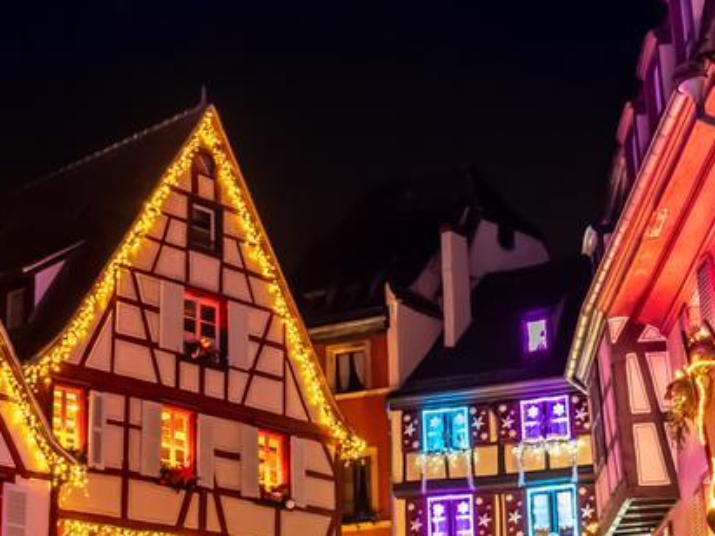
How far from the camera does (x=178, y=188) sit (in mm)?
31952

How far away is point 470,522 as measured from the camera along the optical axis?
3610cm

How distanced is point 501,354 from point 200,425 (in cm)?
989

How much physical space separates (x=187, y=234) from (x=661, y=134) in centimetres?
1668

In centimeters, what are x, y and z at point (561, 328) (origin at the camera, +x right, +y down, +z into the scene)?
(496, 148, 3757)

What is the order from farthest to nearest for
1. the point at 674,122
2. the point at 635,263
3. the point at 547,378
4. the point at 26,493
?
the point at 547,378
the point at 26,493
the point at 635,263
the point at 674,122

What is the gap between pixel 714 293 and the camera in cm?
1775

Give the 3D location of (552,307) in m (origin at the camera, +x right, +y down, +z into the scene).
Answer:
(4.86, 1.00, 38.45)

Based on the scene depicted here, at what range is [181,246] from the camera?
31.5 meters

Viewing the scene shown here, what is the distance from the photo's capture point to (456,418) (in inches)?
1466

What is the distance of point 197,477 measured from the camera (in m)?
30.1

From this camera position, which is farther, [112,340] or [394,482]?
[394,482]

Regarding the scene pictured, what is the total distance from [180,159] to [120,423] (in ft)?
19.5

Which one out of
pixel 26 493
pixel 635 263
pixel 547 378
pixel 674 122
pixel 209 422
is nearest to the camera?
pixel 674 122

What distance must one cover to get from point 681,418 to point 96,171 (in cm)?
2049

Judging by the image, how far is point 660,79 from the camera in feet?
63.7

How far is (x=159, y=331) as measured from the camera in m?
30.6

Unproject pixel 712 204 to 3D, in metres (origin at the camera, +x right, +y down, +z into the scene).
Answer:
(3.98, -0.70, 17.47)

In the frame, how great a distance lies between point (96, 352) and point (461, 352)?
39.7ft

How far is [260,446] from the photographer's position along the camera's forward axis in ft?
104

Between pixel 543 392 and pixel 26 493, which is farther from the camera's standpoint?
pixel 543 392

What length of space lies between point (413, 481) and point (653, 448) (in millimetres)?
17405

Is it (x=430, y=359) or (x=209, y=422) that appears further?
(x=430, y=359)
